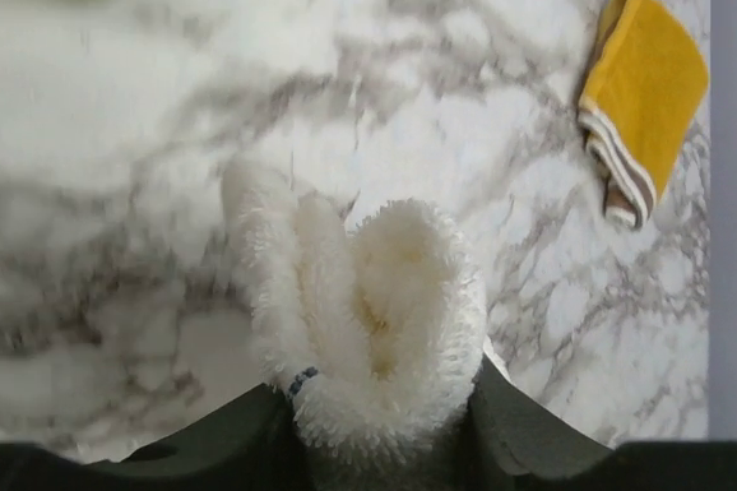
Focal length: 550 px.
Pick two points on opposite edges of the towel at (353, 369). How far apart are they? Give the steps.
Physical size ~ 4.2 cm
Opposite edges: (272, 382), (482, 351)
Size in pixels = sqrt((482 - 272)**2 + (382 - 351)**2) = 212 px
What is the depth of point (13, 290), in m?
0.162
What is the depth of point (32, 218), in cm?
16.4
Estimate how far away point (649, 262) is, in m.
0.540
